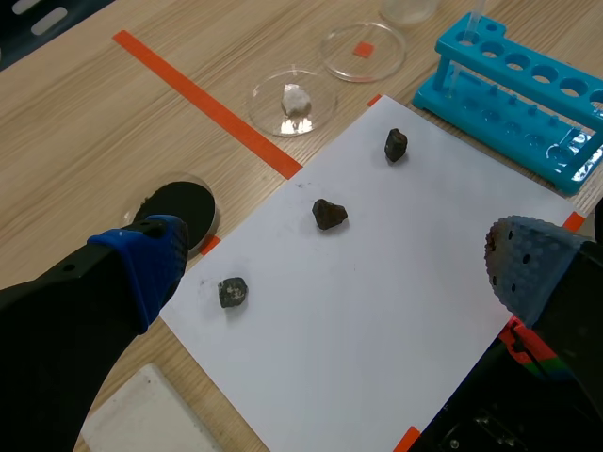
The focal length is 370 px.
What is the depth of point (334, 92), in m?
0.382
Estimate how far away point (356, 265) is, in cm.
29.7
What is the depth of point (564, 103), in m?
0.257
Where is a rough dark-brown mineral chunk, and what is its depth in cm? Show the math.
Pixel: (330, 216)
Endpoints: (314, 217), (342, 206)
Size in pixels = √((342 - 314)² + (217 - 206)²) = 30 px
Real size ≈ 2.5 cm
Distance = focal length · real size / size in pixels = 370 · 2.5 / 30 = 30.8 cm
